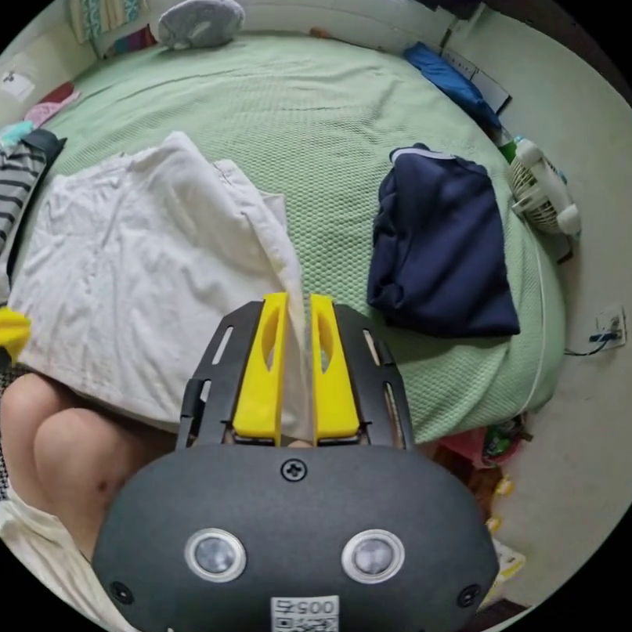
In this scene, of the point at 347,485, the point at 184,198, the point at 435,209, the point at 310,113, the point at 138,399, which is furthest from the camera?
the point at 310,113

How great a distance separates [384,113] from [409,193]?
1.172ft

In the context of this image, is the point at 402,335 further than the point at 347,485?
Yes

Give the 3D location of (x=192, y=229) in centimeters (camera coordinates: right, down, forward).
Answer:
(-15.5, -10.8, 23.3)

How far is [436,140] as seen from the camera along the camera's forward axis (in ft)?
1.273

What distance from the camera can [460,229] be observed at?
0.903ft

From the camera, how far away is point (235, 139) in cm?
27.8

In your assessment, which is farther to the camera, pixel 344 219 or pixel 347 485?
pixel 344 219

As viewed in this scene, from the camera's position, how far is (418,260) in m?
0.243

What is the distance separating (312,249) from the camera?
0.863ft

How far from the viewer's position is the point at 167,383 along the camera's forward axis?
0.675ft

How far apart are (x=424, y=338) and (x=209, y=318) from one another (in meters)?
0.270

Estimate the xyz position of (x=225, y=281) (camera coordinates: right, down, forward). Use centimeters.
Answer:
(-10.2, -3.8, 22.9)

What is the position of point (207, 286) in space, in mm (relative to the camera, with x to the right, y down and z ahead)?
(-124, -33, 228)

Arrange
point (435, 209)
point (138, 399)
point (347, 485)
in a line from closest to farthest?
point (347, 485) < point (138, 399) < point (435, 209)

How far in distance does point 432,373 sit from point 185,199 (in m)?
0.402

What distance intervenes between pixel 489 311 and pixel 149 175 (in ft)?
1.914

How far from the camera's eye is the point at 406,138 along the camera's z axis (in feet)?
1.218

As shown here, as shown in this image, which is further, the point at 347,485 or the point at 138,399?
the point at 138,399

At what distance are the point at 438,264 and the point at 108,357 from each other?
43.3cm

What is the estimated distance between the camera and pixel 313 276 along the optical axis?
0.259 meters

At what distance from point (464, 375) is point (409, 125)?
56.5 centimetres

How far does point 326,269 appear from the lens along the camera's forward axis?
266 mm
